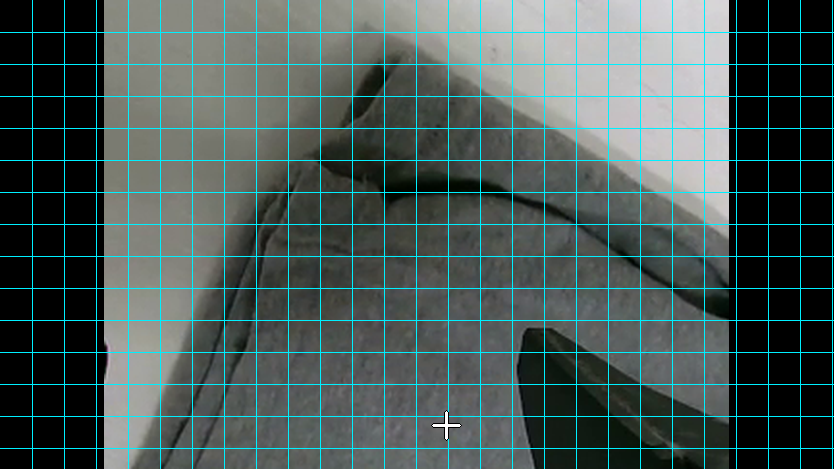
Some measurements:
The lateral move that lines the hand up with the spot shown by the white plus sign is 4 cm to the right.
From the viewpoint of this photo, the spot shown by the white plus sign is 24 cm away.
